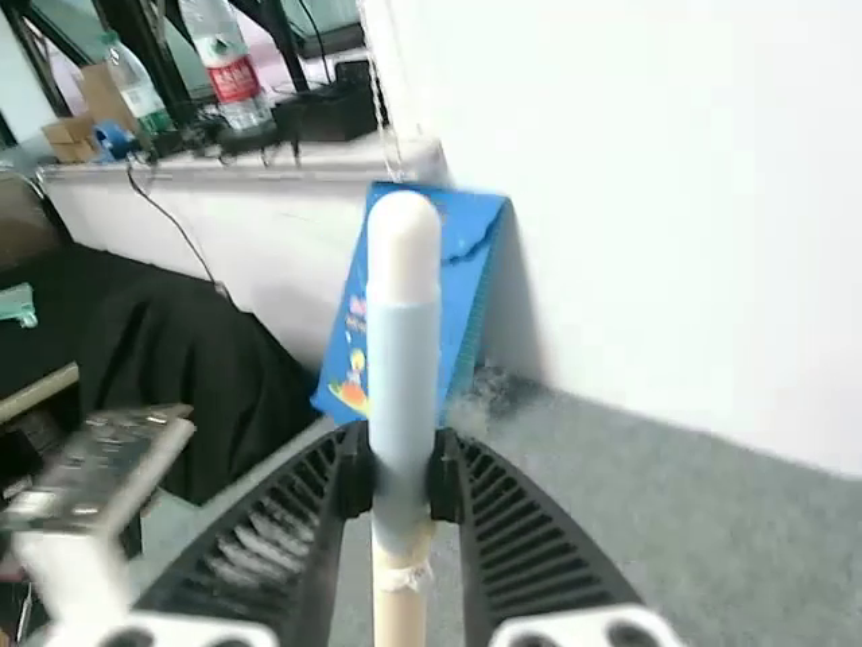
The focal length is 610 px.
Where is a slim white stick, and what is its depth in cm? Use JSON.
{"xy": [402, 293], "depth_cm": 10.3}
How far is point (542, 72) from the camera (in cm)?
47.3
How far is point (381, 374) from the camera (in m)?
0.112
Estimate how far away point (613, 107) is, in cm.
44.5
